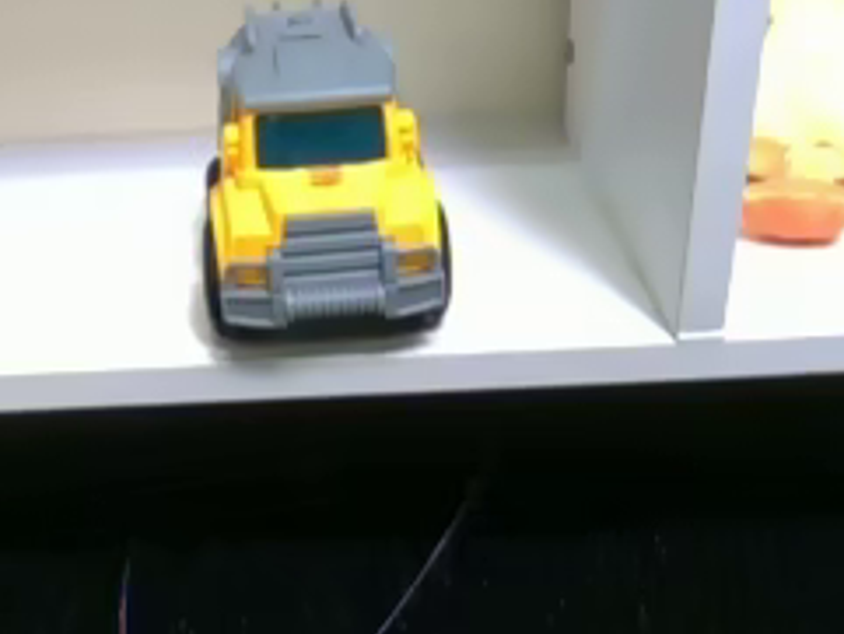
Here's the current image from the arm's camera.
So how long's the yellow toy truck at pixel [330, 225]? No need to be exact. Spell it out.
Eight centimetres.

the yellow toy truck at pixel [330, 225], width
No need to be exact. Spell it out.
Five centimetres.

